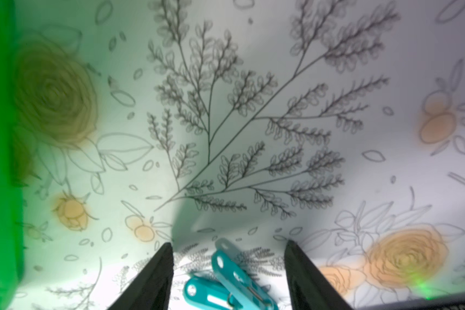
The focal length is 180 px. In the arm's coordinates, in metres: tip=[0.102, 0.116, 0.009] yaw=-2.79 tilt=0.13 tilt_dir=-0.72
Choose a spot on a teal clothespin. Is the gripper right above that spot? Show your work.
Teal clothespin: pixel (238, 294)
Spot straight below the gripper: (228, 248)
Gap right in the picture ≈ 0.006 m
Gap up in the picture ≈ -0.022 m
Picture right, in the arm's axes = (cos(yaw), sin(yaw)) = (cos(-2.79), sin(-2.79)) = (-0.939, -0.344)
Picture up, in the arm's axes = (-sin(yaw), cos(yaw)) = (0.344, -0.939)
Move = gap right · picture right + gap up · picture up = 0.006 · (-0.939, -0.344) + (-0.022) · (0.344, -0.939) = (-0.013, 0.019) m
Target = tip + move = (0.102, 0.116) + (-0.013, 0.019) = (0.089, 0.135) m
Distance to move = √((-0.013)² + 0.019²) = 0.023 m
Lined up (within 0.02 m)? 0.023 ≥ 0.02, so no
